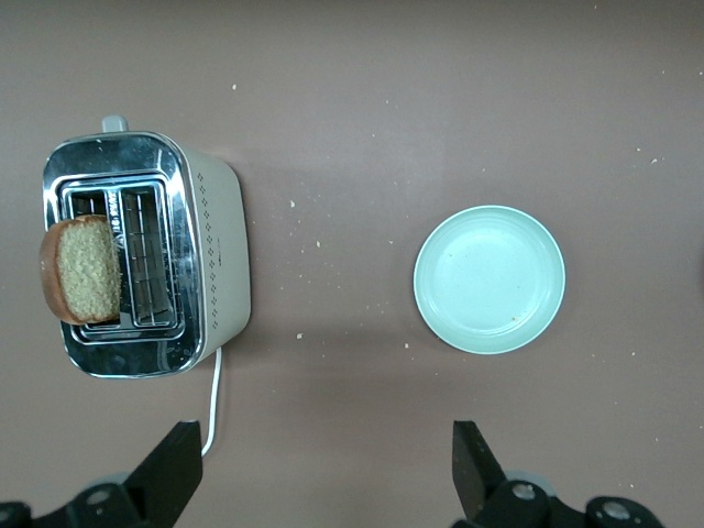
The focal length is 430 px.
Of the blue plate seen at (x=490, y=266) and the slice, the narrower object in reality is the slice.
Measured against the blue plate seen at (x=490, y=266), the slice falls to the left in the image.
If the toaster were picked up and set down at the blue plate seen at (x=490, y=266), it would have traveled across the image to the right.
